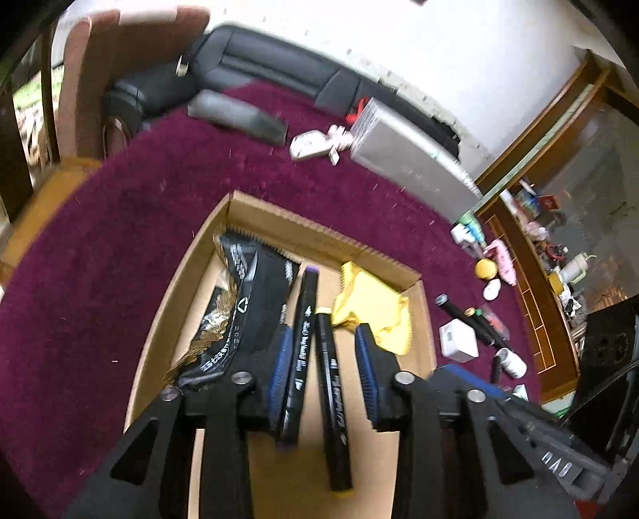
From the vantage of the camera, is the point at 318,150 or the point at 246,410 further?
the point at 318,150

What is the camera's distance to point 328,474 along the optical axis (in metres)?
0.125

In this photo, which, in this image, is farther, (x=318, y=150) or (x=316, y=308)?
(x=318, y=150)

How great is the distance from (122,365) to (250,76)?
1388mm

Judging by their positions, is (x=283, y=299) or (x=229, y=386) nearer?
(x=229, y=386)

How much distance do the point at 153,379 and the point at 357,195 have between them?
0.327 metres

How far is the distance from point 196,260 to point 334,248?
0.378 feet

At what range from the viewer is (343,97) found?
3.474 feet

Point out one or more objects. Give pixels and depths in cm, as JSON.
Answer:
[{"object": "box", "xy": [288, 224], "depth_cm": 19.2}]

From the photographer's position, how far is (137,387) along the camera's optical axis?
80mm

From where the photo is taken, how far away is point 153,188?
0.175 meters

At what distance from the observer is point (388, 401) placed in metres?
0.072

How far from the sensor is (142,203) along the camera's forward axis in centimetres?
16.2

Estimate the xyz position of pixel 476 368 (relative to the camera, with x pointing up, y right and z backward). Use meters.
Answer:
(-0.137, 0.218, -0.273)

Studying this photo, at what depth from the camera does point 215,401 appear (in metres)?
0.064

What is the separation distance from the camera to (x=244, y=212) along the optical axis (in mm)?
181

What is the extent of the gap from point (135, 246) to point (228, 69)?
1.332m

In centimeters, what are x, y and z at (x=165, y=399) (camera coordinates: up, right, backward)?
(-4.3, -5.2, -6.1)
